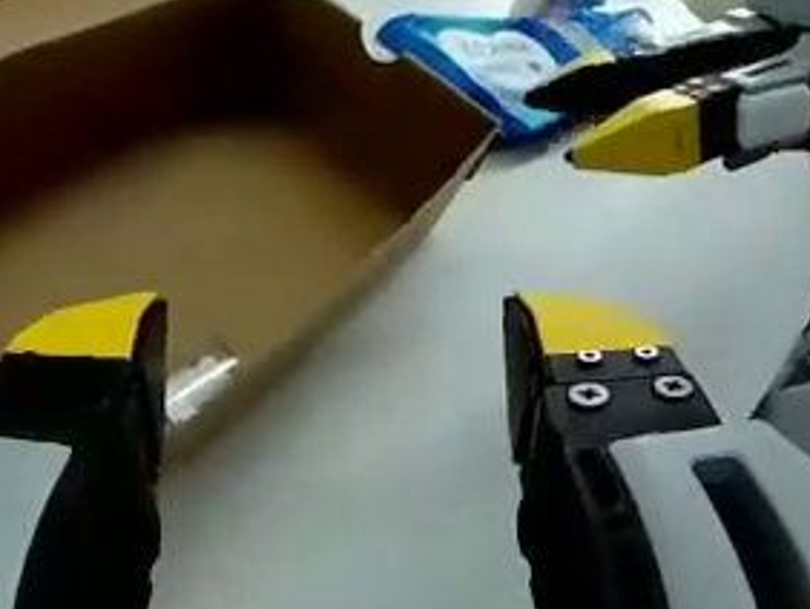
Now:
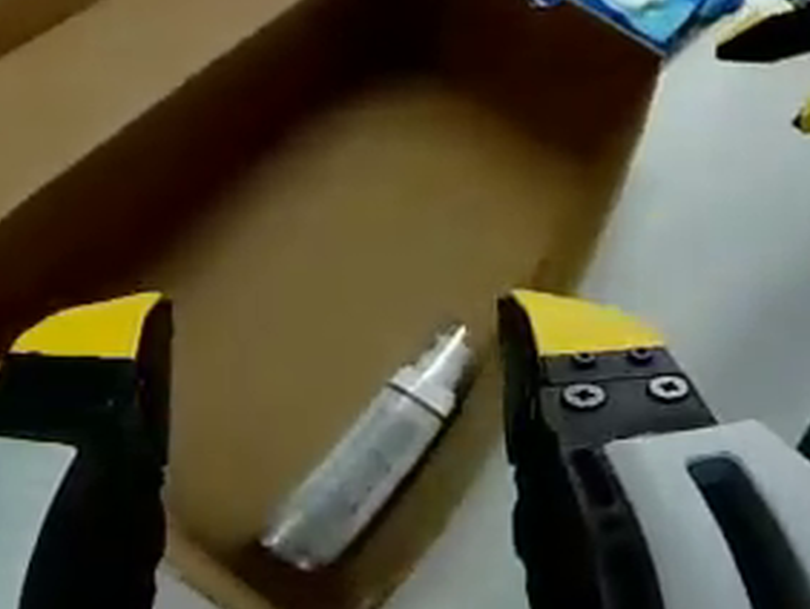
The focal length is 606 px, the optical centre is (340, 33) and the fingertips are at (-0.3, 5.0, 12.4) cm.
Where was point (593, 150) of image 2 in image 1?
[411, 207]
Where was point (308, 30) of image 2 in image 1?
[151, 48]
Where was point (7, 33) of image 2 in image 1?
out of view
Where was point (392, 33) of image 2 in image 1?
[247, 75]
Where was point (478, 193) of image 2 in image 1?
[291, 235]
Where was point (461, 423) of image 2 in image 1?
[226, 443]
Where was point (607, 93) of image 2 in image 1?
[439, 155]
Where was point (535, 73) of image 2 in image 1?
[370, 127]
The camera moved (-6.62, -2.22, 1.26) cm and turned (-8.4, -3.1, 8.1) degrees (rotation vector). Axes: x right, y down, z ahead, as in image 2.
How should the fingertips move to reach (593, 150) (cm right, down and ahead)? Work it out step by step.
Same point in image 1: (411, 207)
Lens distortion: too large to triangulate
Estimated depth ≈ 31.7 cm
Right of the camera ≈ 14.3 cm
Down from the camera ≈ 6.6 cm
From the fingertips = (right, down, depth) − fingertips = (14.3, 6.6, 31.7) − (-0.3, 5.0, 12.4) = (14.6, 1.6, 19.3) cm
Between the fingers? no
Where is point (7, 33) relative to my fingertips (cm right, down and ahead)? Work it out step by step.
Same point in image 1: out of view, so can't triangulate
Estimated depth ≈ 29.2 cm
Right of the camera ≈ -18.0 cm
Down from the camera ≈ 0.0 cm
From the fingertips = (right, down, depth) − fingertips = (-18.0, 0.0, 29.2) − (-0.3, 5.0, 12.4) = (-17.7, -5.0, 16.8) cm
Between the fingers? no
